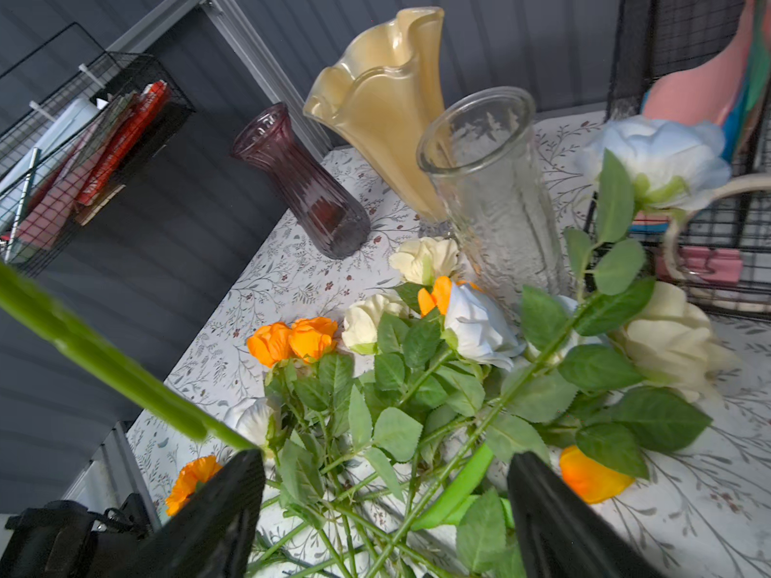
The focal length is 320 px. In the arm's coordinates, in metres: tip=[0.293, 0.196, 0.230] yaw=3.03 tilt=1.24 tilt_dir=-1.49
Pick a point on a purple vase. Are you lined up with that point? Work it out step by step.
Purple vase: at (304, 185)
Going straight down, the gripper lands at: (533, 544)
Error right in the image ≈ -0.175 m
Error up in the image ≈ 0.370 m
Image right, in the arm's axes = (cos(yaw), sin(yaw)) = (cos(3.03), sin(3.03)) = (-0.994, 0.111)
Image up, in the arm's axes = (-sin(yaw), cos(yaw)) = (-0.111, -0.994)
Move = error right · image right + error up · image up = -0.175 · (-0.994, 0.111) + 0.370 · (-0.111, -0.994) = (0.133, -0.387) m
Goal = tip + move = (0.293, 0.196) + (0.133, -0.387) = (0.426, -0.191) m
Distance to move = √(0.133² + (-0.387)²) = 0.409 m
Lined up (within 0.02 m)? 0.409 ≥ 0.02, so no
